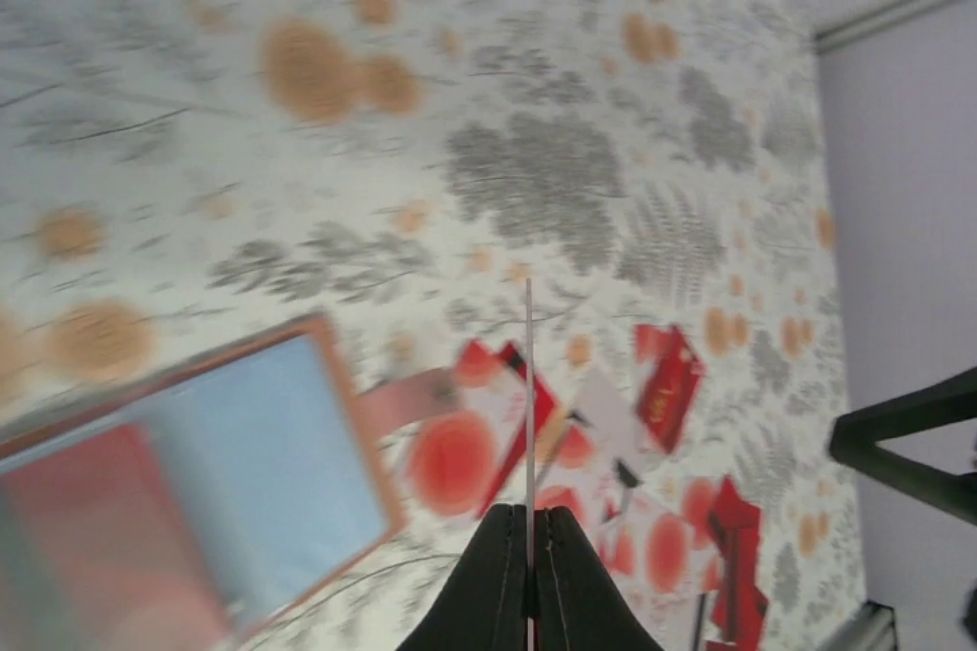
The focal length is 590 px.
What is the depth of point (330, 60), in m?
0.27
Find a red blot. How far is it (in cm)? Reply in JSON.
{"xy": [452, 457], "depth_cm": 29.7}
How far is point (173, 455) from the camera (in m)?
0.21
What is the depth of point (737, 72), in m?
0.56
